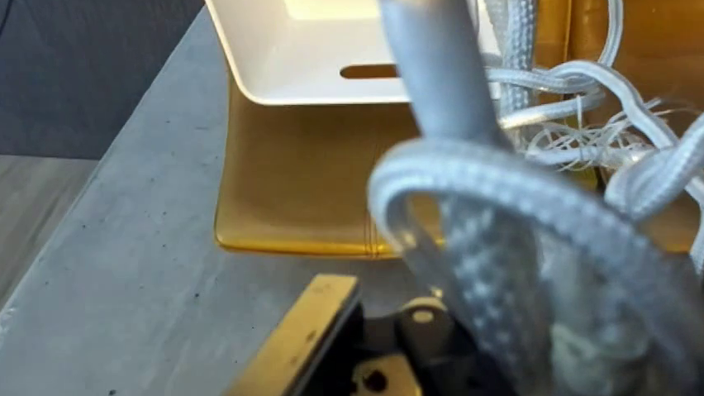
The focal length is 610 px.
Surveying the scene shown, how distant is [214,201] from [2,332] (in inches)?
11.87

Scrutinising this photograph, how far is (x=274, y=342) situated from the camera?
115mm

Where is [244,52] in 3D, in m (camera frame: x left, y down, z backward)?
(0.106, -0.146, -0.631)

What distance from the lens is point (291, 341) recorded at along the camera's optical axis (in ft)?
0.38

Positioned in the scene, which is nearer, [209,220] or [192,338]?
[192,338]

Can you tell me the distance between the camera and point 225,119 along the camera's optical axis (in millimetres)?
1043

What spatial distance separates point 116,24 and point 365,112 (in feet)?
3.67

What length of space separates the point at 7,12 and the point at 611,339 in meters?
1.83

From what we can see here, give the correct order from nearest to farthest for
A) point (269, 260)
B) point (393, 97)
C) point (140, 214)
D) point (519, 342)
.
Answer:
point (519, 342) → point (393, 97) → point (269, 260) → point (140, 214)

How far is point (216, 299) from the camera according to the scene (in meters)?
0.77

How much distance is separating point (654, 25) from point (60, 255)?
0.80 metres

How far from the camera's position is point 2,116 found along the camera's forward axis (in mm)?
1865

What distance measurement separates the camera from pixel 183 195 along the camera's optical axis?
0.92m

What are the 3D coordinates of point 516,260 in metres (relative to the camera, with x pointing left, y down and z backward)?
(-0.030, 0.011, -0.109)

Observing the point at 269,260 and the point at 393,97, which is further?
the point at 269,260

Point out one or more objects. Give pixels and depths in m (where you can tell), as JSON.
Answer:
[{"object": "basket", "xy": [318, 26], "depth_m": 0.732}, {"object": "cords", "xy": [532, 225]}]

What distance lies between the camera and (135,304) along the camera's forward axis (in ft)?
2.57

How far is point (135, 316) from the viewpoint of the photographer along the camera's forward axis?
77.0cm
